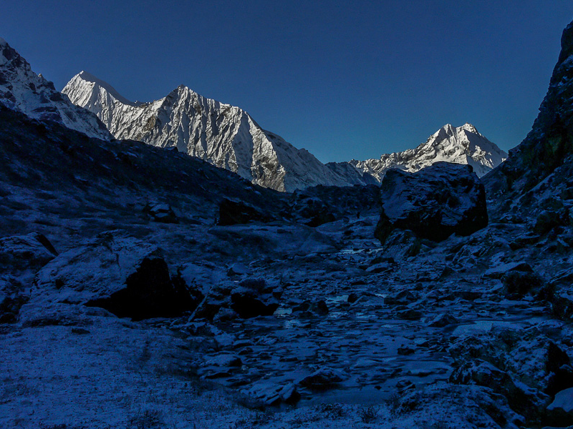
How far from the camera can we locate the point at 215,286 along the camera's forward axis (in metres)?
15.2

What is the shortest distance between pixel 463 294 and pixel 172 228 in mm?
28221

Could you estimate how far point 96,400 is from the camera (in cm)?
593

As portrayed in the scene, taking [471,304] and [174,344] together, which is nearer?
[174,344]

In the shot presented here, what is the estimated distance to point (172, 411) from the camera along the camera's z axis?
568cm

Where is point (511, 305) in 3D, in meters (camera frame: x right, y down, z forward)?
(6.60, 2.68, 11.52)

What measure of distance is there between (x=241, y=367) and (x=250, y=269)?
18.7 metres

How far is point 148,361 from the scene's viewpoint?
8638 millimetres

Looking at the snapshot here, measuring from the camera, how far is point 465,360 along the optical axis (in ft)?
21.4

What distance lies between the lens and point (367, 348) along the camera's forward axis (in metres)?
8.99

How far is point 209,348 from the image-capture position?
1025 cm

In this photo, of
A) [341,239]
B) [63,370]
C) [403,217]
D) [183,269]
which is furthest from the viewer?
[341,239]

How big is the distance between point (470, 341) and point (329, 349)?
3.21 meters

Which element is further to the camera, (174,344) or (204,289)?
(204,289)

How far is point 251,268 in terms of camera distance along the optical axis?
28.5m

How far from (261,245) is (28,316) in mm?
25402

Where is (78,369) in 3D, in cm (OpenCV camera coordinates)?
(-384, 286, 742)

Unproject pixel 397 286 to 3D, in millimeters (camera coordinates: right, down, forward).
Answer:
(5015, 3238, 17753)

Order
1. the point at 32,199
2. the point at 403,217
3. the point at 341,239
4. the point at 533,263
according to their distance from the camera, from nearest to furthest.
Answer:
the point at 533,263 < the point at 403,217 < the point at 32,199 < the point at 341,239

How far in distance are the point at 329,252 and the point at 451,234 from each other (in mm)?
10149

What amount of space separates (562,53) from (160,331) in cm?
4123

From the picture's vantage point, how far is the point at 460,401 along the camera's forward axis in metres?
4.90

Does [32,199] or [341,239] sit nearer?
[32,199]
